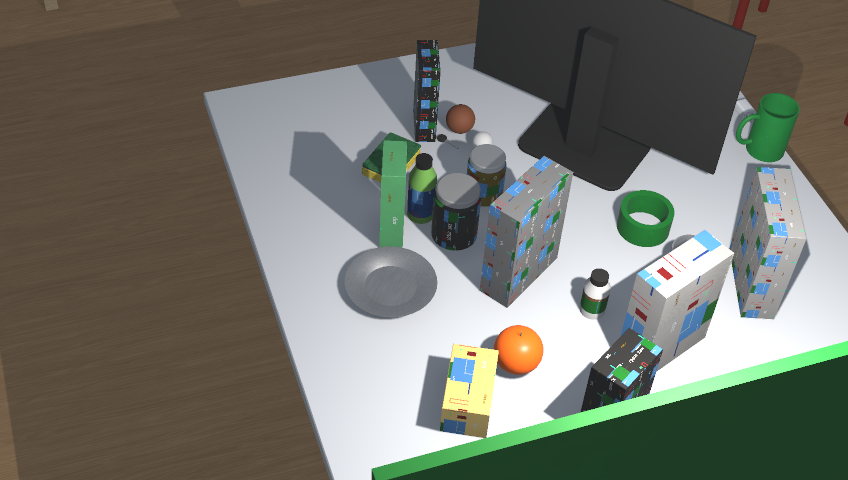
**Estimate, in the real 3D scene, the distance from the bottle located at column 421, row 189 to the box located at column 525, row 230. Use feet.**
0.8 ft

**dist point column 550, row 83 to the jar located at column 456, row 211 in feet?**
1.2 ft

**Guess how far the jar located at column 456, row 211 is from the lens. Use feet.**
7.0 ft

